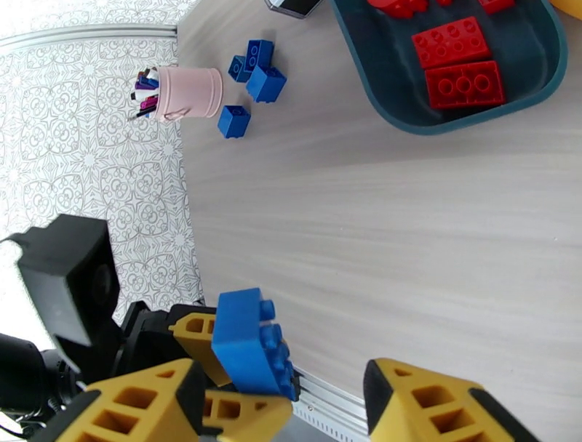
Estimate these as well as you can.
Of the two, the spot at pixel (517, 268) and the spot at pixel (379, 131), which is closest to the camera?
The spot at pixel (517, 268)
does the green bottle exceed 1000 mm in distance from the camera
No green bottle in this image
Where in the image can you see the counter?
(407, 219)
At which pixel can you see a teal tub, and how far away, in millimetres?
(378, 66), 211 mm
